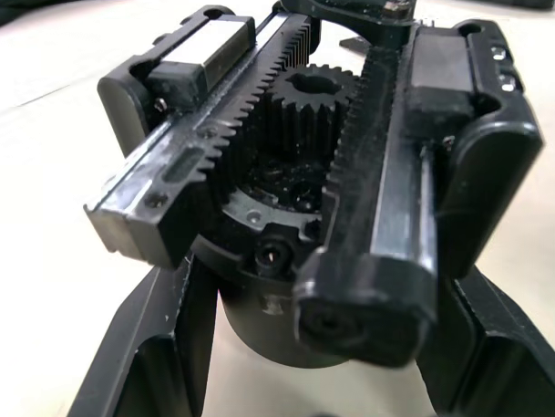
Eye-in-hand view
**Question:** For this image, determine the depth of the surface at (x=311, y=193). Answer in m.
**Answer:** 0.07 m

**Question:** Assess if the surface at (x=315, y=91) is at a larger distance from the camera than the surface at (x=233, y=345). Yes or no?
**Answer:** no

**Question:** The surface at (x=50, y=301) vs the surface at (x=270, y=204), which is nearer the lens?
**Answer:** the surface at (x=270, y=204)

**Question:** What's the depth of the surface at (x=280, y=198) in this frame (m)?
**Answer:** 0.06 m

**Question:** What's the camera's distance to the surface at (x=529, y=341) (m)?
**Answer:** 0.06 m

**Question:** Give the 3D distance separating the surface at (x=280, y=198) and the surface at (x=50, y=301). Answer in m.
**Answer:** 0.10 m

